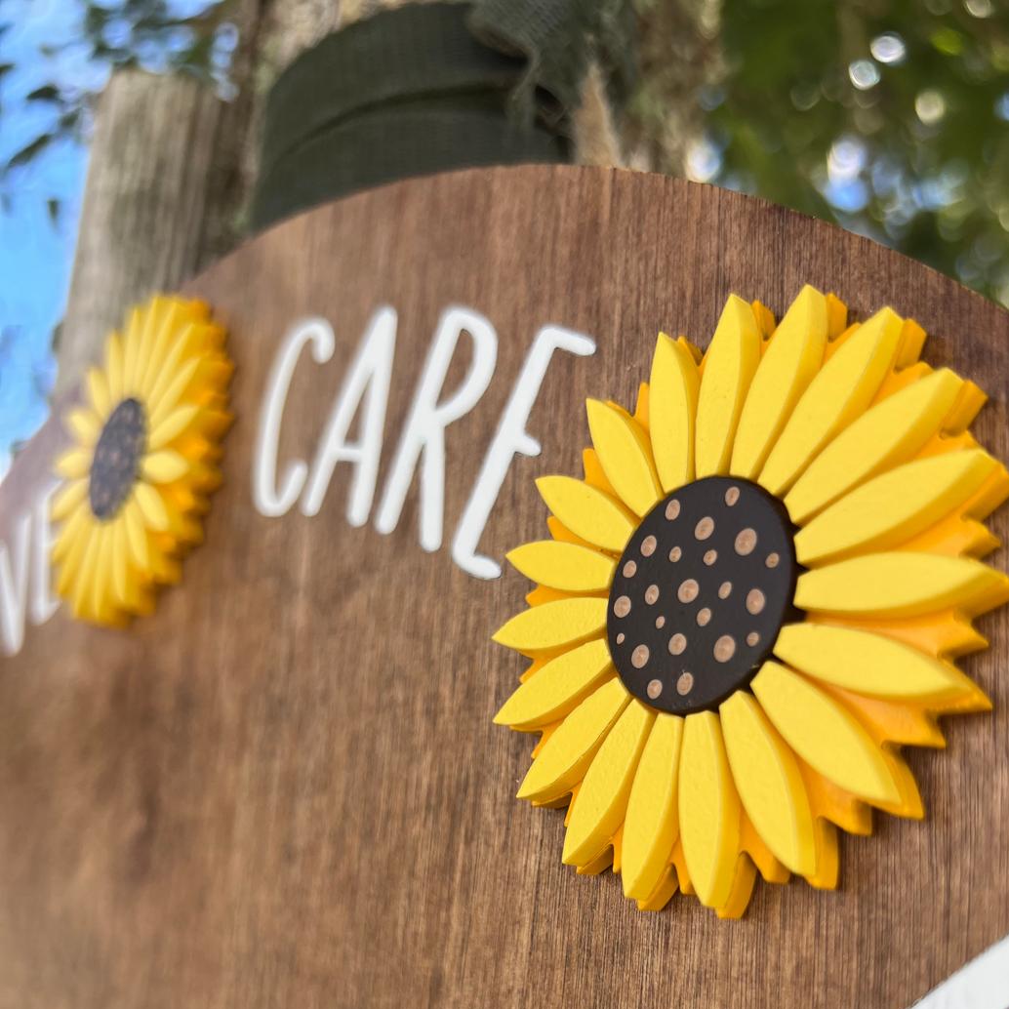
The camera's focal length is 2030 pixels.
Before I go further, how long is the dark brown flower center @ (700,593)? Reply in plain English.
The estimated length of the dark brown flower center @ (700,593) is 3.5 cm.
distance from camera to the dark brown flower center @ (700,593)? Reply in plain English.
The dark brown flower center @ (700,593) appears at a camera distance of 29.5 cm.
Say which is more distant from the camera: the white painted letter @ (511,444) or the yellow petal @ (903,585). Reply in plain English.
Checking the white painted letter @ (511,444) against the yellow petal @ (903,585), the farther from the camera turns out to be the white painted letter.
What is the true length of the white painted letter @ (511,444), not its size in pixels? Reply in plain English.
Measured along its longest side, the white painted letter @ (511,444) is about 4.5 cm.
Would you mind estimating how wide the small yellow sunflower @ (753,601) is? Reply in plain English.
For the small yellow sunflower @ (753,601), the width is 9.1 cm.
